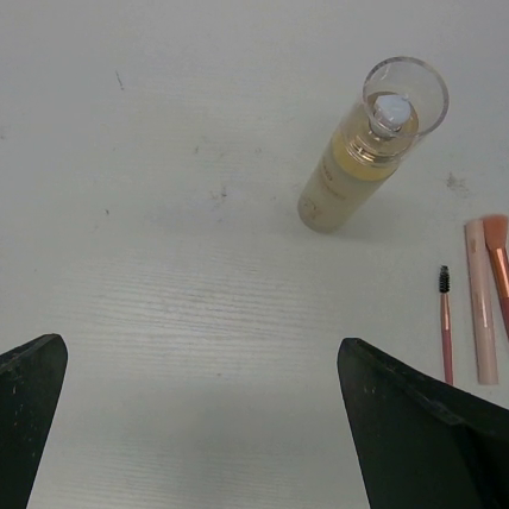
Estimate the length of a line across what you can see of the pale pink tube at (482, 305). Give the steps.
Actual size ≈ 13.0 cm
Edges: (475, 220), (489, 384)
Size in pixels = √((489 − 475)² + (384 − 220)²) = 165 px
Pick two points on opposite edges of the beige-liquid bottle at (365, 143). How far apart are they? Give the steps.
Actual size ≈ 3.9 cm
Edges: (342, 122), (395, 170)
Size in pixels = √((395 − 342)² + (170 − 122)²) = 72 px
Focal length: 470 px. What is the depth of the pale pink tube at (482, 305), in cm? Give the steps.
Depth = focal length × actual size ÷ size in pixels = 470 × 13.0 ÷ 165 = 37.0 cm
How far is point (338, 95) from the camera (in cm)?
39.3
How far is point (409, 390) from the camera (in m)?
0.097
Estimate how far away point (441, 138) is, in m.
0.388
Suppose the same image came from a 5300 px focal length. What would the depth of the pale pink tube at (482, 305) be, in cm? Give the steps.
Depth = focal length × actual size ÷ size in pixels = 5300 × 13.0 ÷ 165 = 417.6 cm
